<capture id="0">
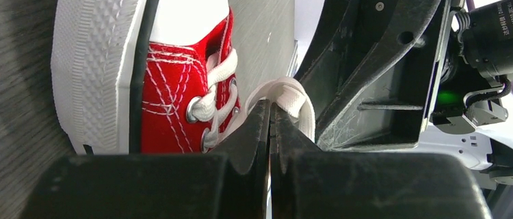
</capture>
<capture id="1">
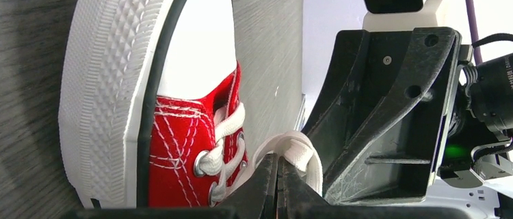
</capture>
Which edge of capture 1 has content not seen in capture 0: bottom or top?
top
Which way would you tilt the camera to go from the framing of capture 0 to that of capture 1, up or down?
up
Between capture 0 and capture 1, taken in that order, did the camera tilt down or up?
up
